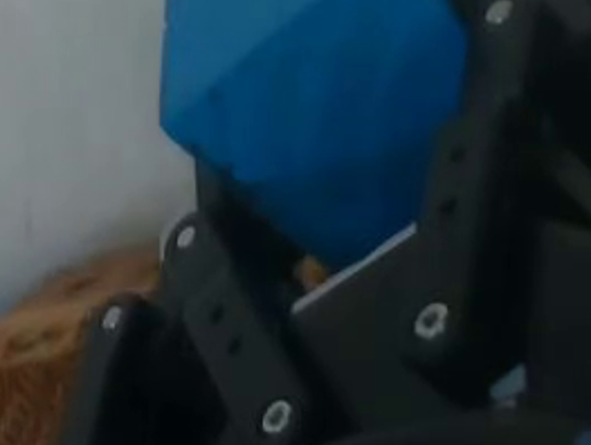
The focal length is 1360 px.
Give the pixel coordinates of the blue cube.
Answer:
(311, 73)

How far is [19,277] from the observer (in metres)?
0.464

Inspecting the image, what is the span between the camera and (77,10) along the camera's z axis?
1.295 ft

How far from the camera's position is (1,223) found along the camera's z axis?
44.8 centimetres

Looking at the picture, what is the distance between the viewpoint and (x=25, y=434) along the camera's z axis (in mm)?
465

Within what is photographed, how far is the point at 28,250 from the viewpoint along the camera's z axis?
1.496 ft

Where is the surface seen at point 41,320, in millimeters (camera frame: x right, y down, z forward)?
(-74, 29, 394)

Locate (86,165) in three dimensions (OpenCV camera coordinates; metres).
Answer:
(-0.067, -0.018, 0.431)

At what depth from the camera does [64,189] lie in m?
0.438

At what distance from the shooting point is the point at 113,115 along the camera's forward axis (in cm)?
41.9

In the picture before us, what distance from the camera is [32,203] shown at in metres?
0.442
